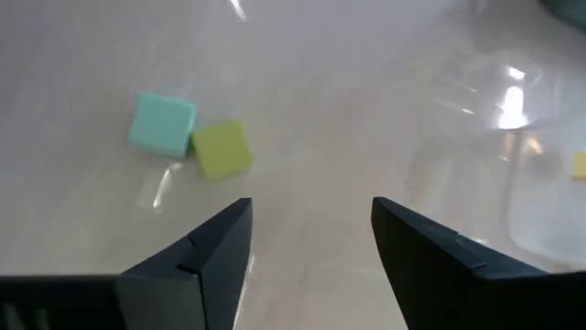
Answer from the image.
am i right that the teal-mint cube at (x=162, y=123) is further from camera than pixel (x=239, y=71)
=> No.
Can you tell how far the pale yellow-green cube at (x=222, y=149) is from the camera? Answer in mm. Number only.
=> 188
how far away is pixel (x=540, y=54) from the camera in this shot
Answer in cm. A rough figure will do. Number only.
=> 31
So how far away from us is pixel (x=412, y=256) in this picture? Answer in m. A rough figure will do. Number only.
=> 0.08
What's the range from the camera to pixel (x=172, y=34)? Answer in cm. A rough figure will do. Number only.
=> 20
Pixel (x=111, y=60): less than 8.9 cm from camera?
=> No.
